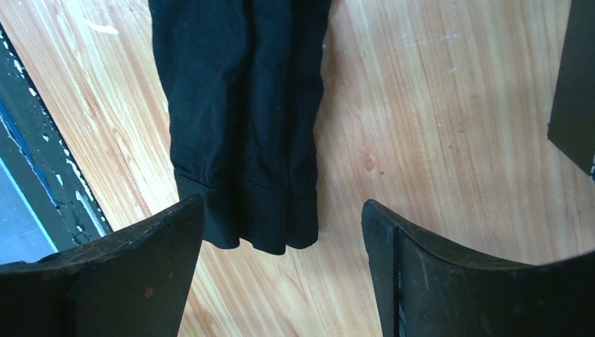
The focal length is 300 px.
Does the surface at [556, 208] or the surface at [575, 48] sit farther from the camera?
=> The surface at [556, 208].
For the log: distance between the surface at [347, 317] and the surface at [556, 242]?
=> Approximately 12.9 cm.
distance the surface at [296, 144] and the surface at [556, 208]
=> Approximately 12.0 cm.
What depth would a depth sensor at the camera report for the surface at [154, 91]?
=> Approximately 20.5 cm.
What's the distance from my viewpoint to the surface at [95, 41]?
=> Approximately 21.1 cm.
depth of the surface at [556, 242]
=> Approximately 13.7 cm.
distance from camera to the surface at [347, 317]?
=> Approximately 20.6 cm.
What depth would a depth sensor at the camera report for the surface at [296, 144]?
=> Approximately 14.9 cm.
